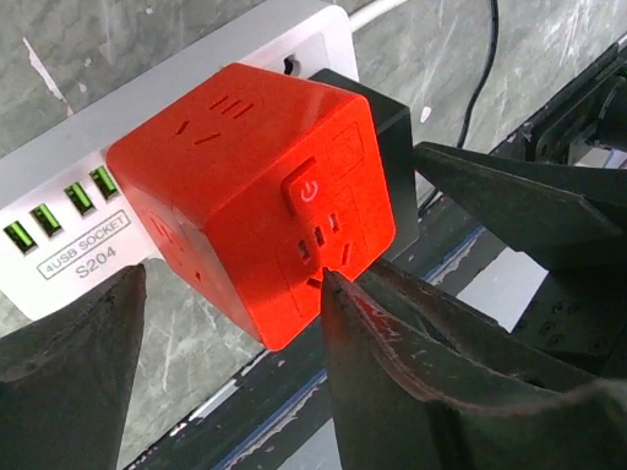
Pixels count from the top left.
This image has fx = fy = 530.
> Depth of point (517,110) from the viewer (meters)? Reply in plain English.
The camera is separated from point (517,110) by 0.387 m.
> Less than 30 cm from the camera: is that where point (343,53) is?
Yes
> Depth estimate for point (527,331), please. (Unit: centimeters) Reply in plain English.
The camera is separated from point (527,331) by 21.2 cm.
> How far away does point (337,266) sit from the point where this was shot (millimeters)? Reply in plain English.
Measured from the camera, point (337,266) is 165 mm away.
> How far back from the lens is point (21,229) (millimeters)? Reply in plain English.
From the lens, point (21,229) is about 157 mm away.
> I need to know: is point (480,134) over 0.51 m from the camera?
No
